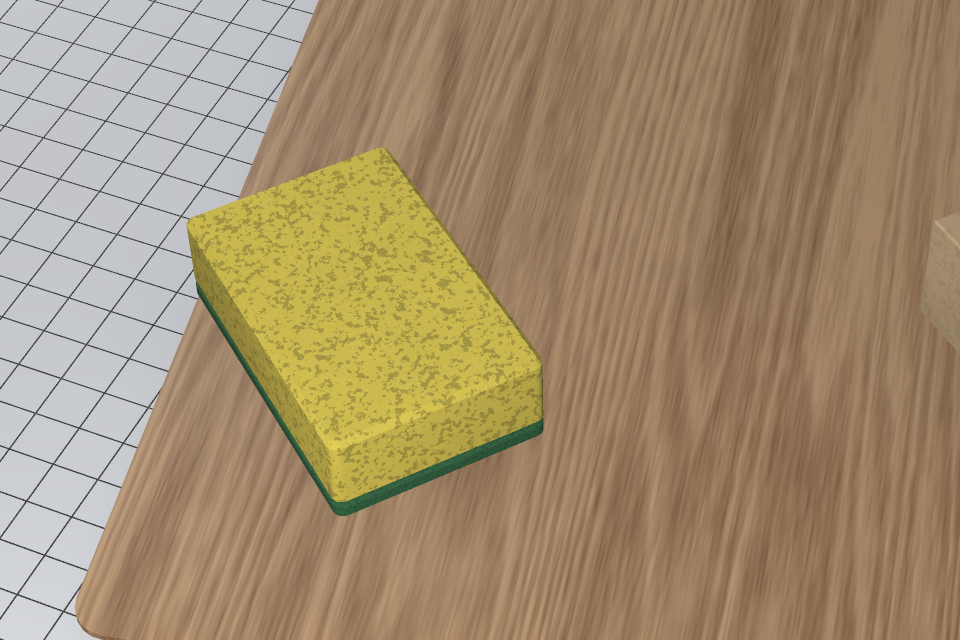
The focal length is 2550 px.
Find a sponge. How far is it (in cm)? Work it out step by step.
Pixel: (366, 330)
Endpoints: (259, 391), (470, 261)
Span in the image = √((470 − 259)² + (391 − 261)²) = 248 px
True span ≈ 8.0 cm
Depth = focal length × true span ÷ span in the image = 2550 × 8.0 ÷ 248 = 82.3 cm
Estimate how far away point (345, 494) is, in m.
0.788
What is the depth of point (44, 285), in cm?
87.2
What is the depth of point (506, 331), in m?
0.800
